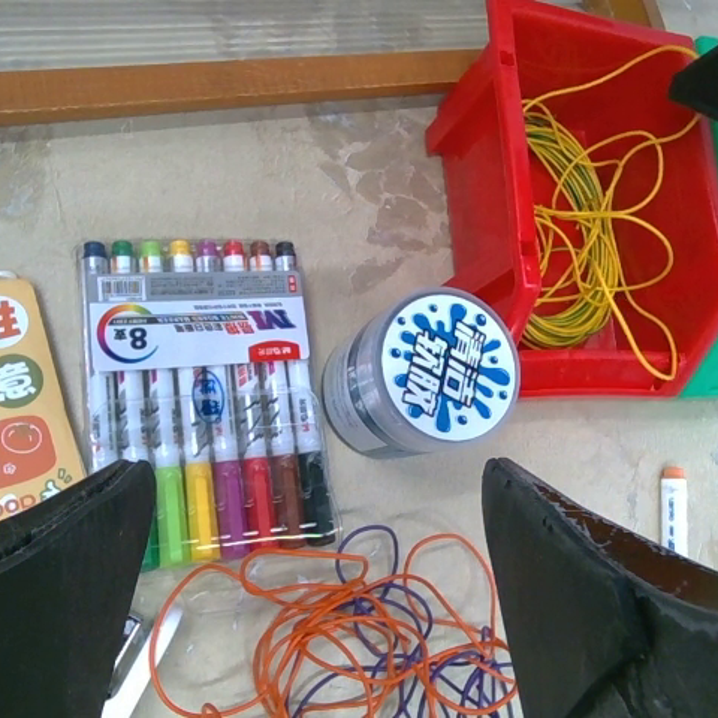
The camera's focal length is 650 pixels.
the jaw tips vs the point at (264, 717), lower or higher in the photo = Higher.
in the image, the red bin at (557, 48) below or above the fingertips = Above.
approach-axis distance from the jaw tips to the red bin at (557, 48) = 242 mm.
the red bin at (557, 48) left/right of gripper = Right.
